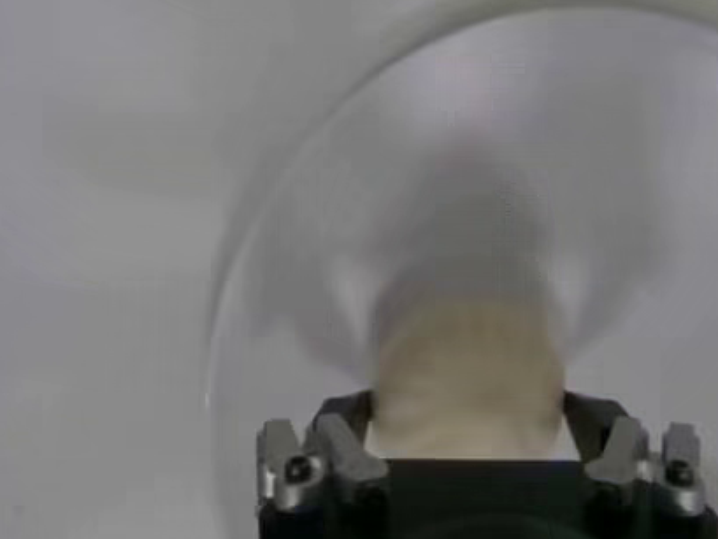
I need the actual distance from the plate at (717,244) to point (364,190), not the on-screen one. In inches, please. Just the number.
6.3
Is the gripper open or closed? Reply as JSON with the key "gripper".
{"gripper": "open"}
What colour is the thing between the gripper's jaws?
It is a beige or cream colour.
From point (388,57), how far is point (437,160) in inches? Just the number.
2.0
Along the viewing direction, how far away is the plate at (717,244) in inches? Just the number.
9.6
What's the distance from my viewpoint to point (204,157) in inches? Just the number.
10.1
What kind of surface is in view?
It is a smooth, pale grey or white surface with a large round, plate-like shape on it.
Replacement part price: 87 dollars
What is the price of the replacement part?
87 dollars
